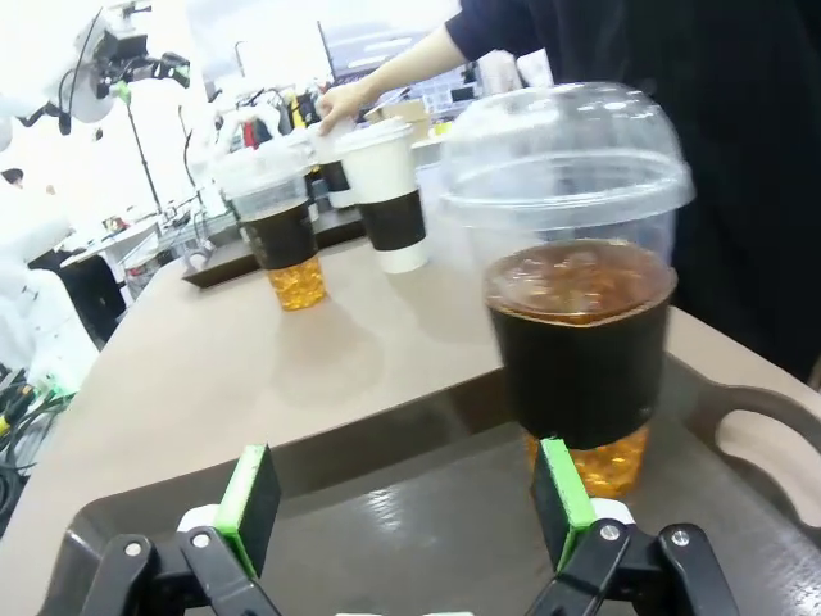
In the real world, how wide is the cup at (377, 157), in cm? 6.9 centimetres.
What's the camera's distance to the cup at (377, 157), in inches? 18.3 inches.
